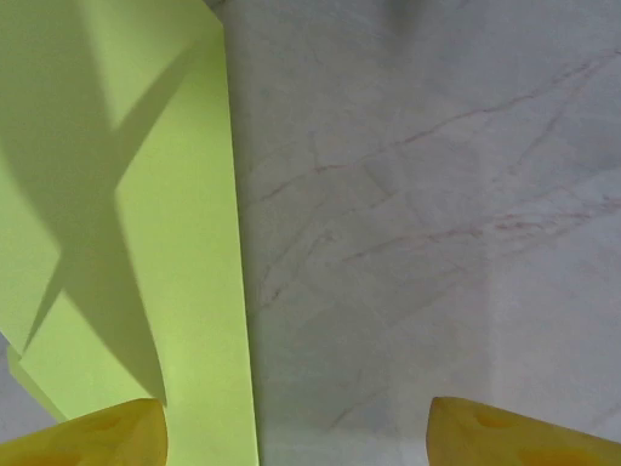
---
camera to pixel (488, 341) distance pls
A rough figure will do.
12 cm
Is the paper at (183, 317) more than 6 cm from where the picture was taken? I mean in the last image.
yep
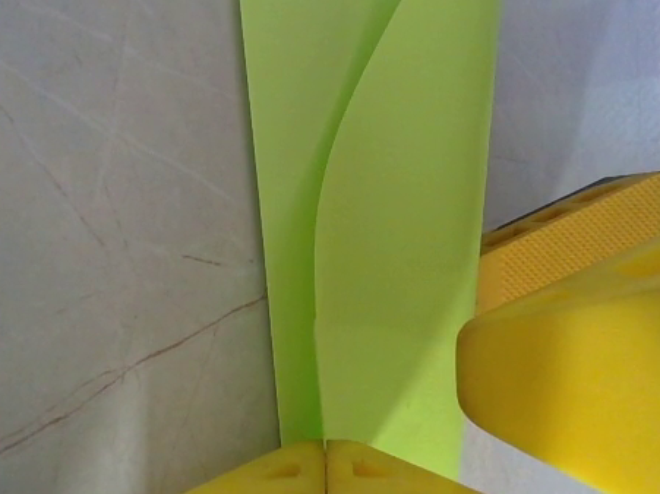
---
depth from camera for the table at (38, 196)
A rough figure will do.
7 cm
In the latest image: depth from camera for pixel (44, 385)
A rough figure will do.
7 cm
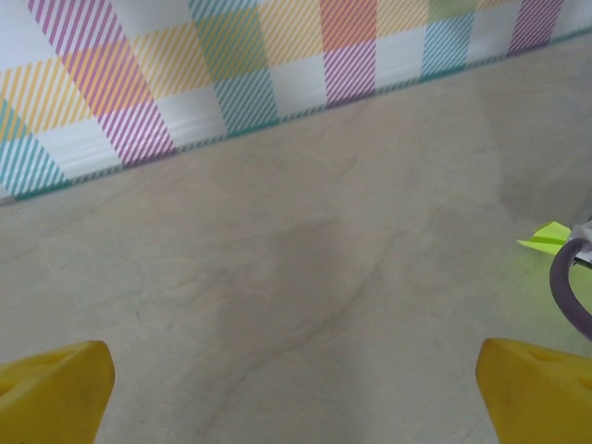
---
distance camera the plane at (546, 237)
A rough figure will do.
35 cm
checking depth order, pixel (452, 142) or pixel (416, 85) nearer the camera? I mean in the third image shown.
pixel (452, 142)
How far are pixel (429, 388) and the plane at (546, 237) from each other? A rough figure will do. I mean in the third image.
19 cm
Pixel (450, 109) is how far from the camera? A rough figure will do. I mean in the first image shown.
12 cm
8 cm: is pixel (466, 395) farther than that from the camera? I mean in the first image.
yep
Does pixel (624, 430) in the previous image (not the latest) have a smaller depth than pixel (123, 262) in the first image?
yep
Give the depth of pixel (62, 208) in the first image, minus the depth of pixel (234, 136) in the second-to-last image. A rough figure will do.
4 cm
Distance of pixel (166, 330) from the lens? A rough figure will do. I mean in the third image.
37 cm
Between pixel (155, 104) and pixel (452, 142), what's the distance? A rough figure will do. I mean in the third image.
43 cm
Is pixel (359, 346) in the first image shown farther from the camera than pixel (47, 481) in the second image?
yep
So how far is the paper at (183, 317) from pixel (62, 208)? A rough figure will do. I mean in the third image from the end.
4 cm
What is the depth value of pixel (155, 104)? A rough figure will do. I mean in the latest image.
53 cm
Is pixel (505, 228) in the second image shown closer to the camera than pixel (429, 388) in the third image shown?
yep
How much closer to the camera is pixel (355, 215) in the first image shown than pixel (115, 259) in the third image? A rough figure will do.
32 cm
